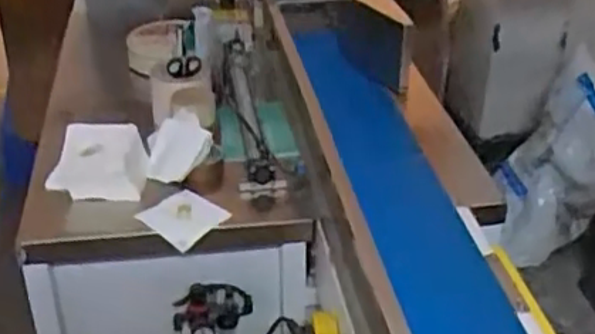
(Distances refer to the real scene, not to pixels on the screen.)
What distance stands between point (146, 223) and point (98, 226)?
0.094 metres

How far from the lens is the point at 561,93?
7.967 feet

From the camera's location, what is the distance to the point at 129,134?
4.251 ft

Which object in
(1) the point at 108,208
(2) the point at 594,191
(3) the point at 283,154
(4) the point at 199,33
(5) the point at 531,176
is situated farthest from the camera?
(5) the point at 531,176

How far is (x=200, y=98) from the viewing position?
1.437 m

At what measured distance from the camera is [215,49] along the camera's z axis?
70.48 inches

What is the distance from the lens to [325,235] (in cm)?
129.9

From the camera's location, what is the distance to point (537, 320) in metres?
1.112

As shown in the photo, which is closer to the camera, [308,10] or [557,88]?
[308,10]

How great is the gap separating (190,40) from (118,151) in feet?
1.511

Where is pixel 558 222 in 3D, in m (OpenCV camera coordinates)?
(0.791, 0.168, 2.447)

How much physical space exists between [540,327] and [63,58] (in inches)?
68.25

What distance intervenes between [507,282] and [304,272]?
0.348 metres

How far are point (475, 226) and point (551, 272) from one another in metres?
1.068

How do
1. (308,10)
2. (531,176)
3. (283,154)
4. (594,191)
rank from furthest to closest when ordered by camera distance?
(531,176)
(594,191)
(308,10)
(283,154)

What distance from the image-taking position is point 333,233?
128.9 centimetres

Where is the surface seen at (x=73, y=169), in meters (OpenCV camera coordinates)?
(-0.375, 0.005, 1.328)

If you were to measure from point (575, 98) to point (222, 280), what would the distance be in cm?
136.8

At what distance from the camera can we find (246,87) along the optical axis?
5.492 ft

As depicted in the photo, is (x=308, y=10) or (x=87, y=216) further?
(x=308, y=10)

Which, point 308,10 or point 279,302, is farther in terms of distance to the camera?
point 308,10

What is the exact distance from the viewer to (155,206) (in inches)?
51.42

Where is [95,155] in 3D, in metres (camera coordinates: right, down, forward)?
(-0.330, -0.019, 1.301)
